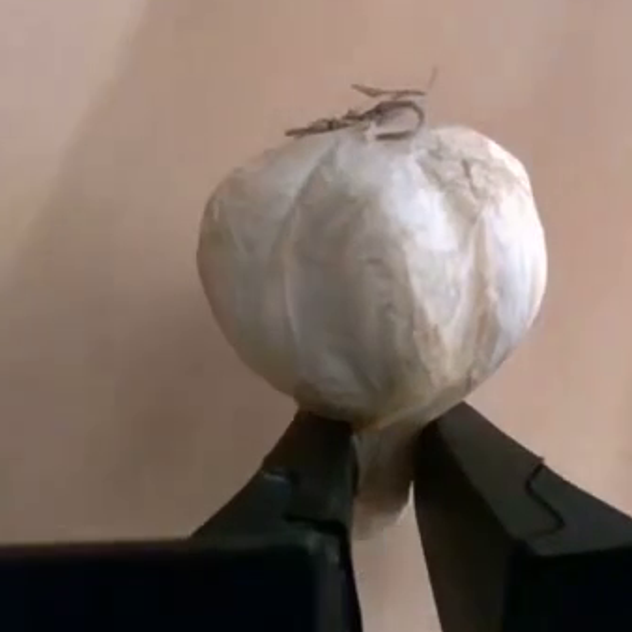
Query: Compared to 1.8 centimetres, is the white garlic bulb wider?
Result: Yes
